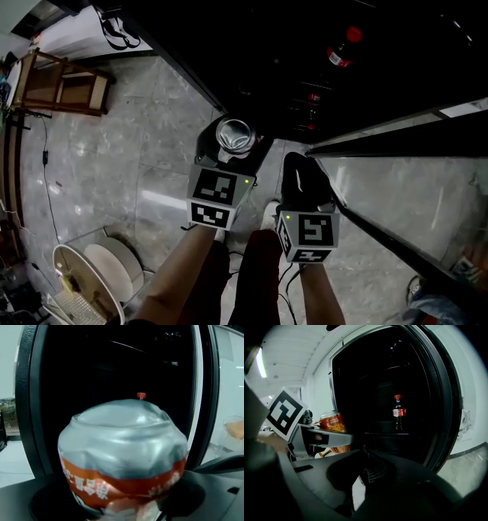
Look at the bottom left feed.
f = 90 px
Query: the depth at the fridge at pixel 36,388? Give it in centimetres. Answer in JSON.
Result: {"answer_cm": 7.8}
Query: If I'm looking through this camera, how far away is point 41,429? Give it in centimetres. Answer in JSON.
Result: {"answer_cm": 9.0}
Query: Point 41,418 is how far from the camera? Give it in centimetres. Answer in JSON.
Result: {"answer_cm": 8.8}
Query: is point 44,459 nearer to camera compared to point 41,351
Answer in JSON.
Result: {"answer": false}
